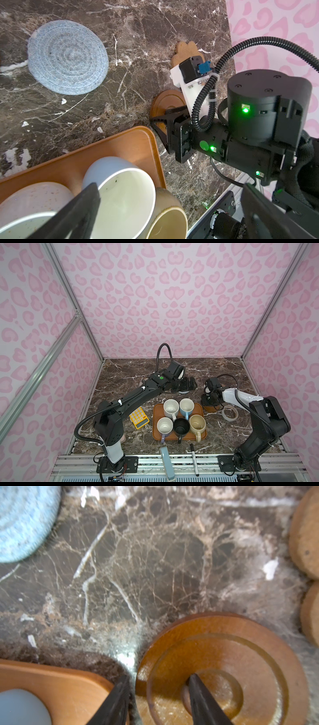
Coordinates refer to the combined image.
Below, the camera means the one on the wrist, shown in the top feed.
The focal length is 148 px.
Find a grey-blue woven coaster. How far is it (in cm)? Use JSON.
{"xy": [68, 57], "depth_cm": 22.7}
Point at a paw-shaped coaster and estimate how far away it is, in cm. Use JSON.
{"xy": [183, 50], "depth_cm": 36.7}
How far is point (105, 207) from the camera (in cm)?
21.8
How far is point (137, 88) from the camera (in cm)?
29.9
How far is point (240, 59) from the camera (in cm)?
57.8
